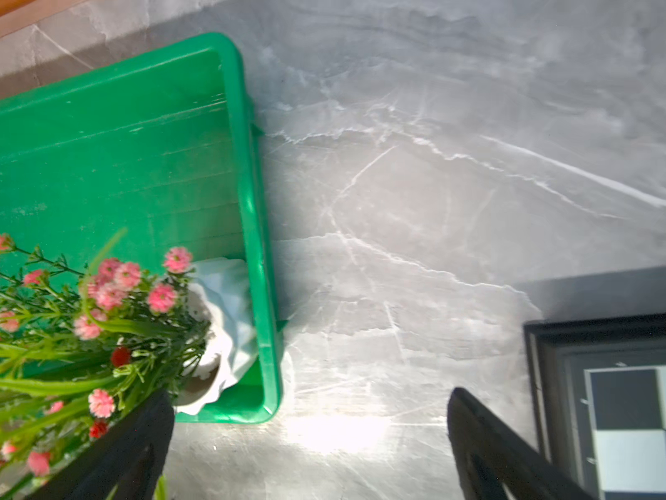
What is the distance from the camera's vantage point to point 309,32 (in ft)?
0.749

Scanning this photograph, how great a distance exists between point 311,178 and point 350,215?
0.044 metres

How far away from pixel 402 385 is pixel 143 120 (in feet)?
1.057

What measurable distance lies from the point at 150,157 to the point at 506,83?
306mm

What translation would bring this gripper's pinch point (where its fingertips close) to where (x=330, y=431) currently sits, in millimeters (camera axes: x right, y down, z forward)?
(4, 101, 155)

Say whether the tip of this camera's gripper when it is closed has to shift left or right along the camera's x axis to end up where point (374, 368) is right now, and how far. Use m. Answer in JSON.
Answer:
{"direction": "right", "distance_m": 0.042}

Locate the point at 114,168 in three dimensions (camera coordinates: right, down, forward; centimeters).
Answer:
(-21.7, -7.5, 25.8)

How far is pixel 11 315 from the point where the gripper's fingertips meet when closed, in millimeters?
141

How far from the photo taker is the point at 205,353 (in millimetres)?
183

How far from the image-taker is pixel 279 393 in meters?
0.189

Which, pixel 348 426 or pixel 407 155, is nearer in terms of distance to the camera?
pixel 407 155

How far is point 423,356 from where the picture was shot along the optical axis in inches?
9.30

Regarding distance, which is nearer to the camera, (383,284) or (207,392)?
(207,392)

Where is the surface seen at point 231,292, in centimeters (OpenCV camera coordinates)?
(-6.9, 2.6, 18.4)

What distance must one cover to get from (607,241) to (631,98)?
91mm

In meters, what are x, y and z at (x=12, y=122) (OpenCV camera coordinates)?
(-0.281, -0.104, 0.219)

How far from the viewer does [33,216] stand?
0.274 metres

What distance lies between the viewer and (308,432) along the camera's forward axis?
254mm

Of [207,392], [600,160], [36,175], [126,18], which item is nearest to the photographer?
[207,392]

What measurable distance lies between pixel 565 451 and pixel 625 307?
103 millimetres

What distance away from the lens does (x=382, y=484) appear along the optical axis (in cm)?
24.9

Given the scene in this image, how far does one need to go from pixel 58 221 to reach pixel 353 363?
33.0 cm

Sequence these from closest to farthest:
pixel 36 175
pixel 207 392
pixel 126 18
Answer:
pixel 207 392
pixel 126 18
pixel 36 175

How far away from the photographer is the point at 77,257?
0.886 ft

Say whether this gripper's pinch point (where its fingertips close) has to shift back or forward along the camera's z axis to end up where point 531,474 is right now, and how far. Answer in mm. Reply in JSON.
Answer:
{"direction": "back", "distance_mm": 29}

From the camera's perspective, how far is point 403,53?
221 millimetres
